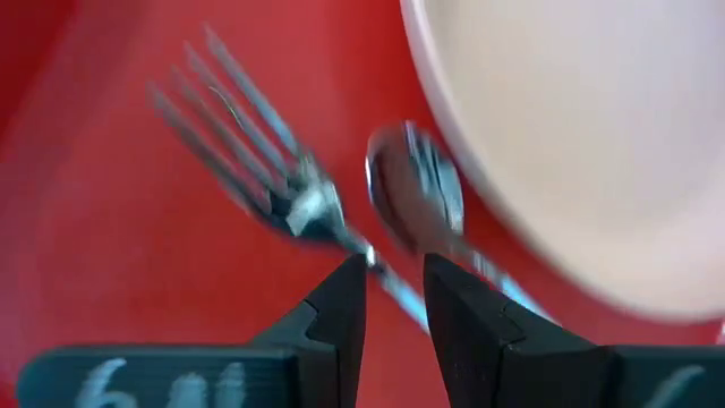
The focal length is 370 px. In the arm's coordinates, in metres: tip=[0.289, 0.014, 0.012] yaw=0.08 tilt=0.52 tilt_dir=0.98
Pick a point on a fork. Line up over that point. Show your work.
Fork: at (245, 153)
Going straight down, the gripper lands at: (368, 263)
Gap right in the image ≈ -0.043 m
Gap up in the image ≈ 0.037 m
Image right, in the arm's axes = (cos(yaw), sin(yaw)) = (cos(0.08), sin(0.08)) = (0.997, 0.080)
Image up, in the arm's axes = (-sin(yaw), cos(yaw)) = (-0.080, 0.997)
Move = gap right × image right + gap up × image up = -0.043 × (0.997, 0.080) + 0.037 × (-0.080, 0.997) = (-0.046, 0.033) m
Goal = tip + move = (0.289, 0.014) + (-0.046, 0.033) = (0.243, 0.047) m
Distance to move = √((-0.046)² + 0.033²) = 0.057 m
Lined up before the move (within 0.02 m)? 0.057 ≥ 0.02, so no
